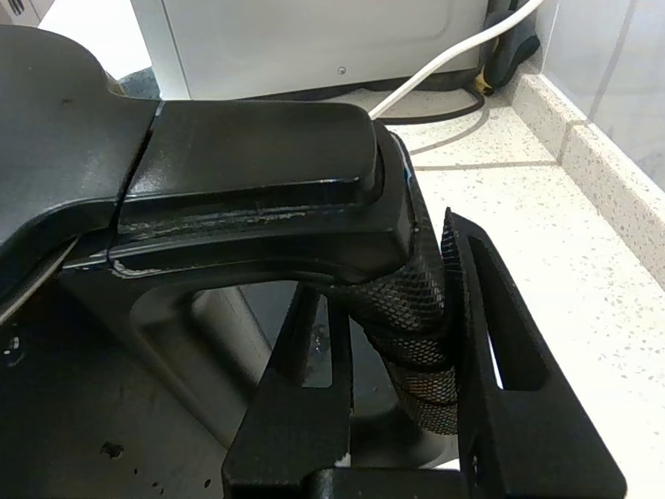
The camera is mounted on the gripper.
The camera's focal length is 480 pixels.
The spot at <159, 305> is how far from the camera?
~9.1 cm

What depth does the camera see the spot at <540, 205> at?
~40.7 cm

What depth would a depth sensor at the camera report for the spot at <645, 359>?
~29.5 cm

Is the distance from the camera to the spot at <536, 12> smaller than the distance from the camera to the spot at <112, 330>? Reply YES or NO.
NO

